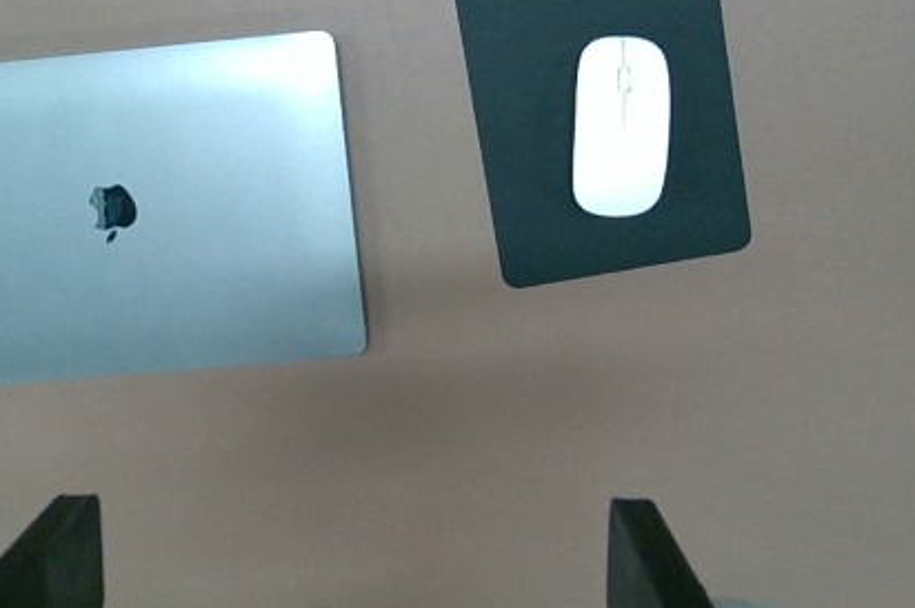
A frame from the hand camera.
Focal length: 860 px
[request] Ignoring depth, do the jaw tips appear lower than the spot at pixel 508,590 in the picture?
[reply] No.
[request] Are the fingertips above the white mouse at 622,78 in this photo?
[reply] No.
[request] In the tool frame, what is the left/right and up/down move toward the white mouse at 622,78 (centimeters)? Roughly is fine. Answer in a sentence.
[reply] The sideways and vertical offset from the gripper's axis to the white mouse at 622,78 is 14 cm right and 10 cm up.
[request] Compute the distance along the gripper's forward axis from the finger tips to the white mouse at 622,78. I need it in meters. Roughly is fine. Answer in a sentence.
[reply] The axial distance from the jaws to the white mouse at 622,78 is 0.39 m.
